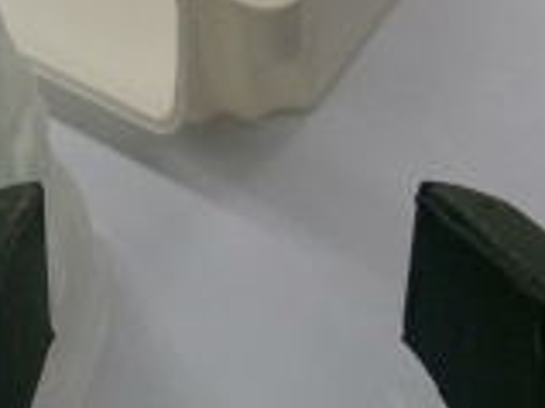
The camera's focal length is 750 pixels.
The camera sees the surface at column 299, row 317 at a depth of 0.243 m.
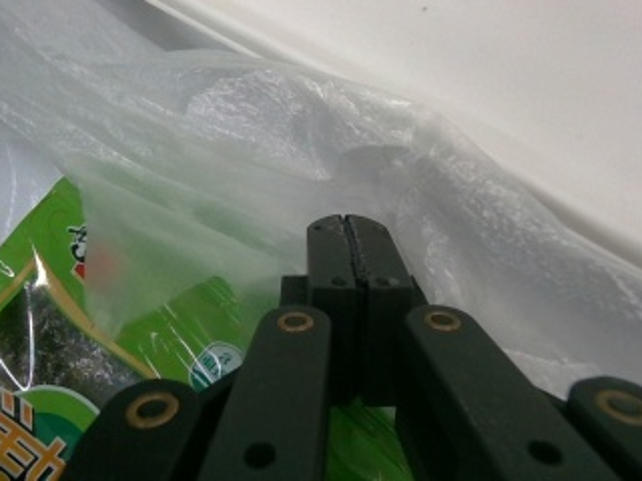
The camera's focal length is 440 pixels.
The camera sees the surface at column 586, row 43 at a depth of 0.116 m.
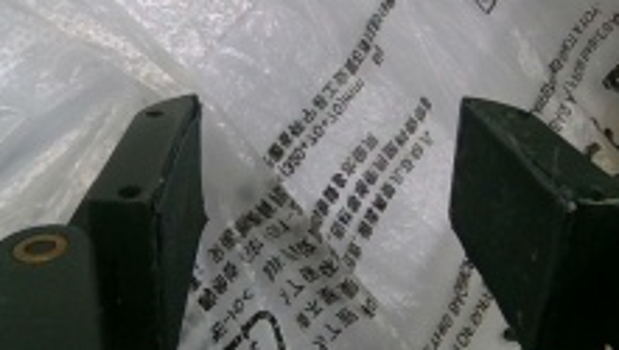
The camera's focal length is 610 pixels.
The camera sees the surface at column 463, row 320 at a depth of 0.148 m.
